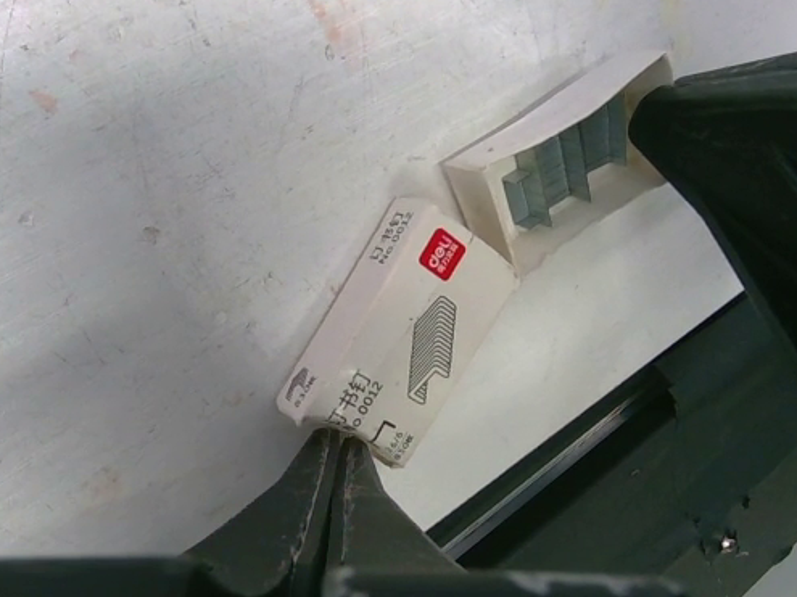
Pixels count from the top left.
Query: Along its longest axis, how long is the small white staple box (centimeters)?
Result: About 4.9cm.
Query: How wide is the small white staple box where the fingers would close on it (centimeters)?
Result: About 3.2cm.
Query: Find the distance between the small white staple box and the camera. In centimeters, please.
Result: About 13.1cm.
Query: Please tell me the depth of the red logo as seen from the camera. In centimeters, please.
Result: About 12.9cm.
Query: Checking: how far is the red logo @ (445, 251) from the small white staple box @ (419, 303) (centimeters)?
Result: About 1.2cm.
